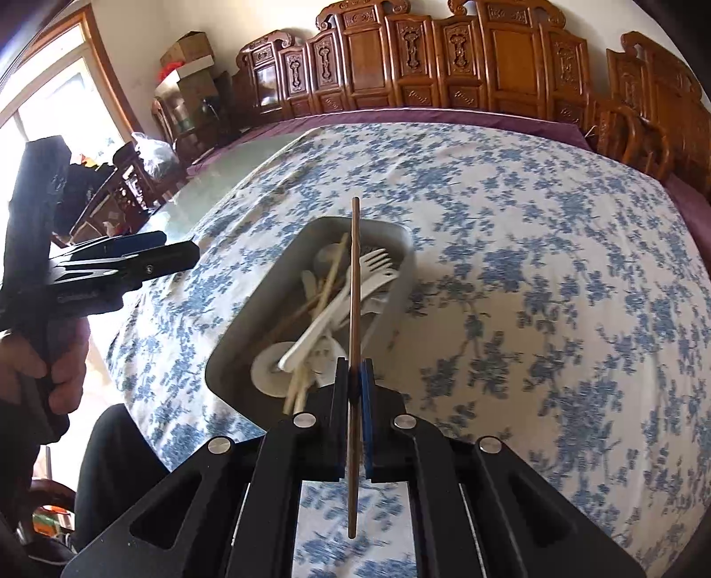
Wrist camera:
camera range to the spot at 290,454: 0.064 m
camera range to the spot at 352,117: 1.061 m
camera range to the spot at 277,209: 0.430 m
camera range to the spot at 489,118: 0.794 m
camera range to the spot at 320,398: 0.095 m
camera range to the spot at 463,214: 0.319 m
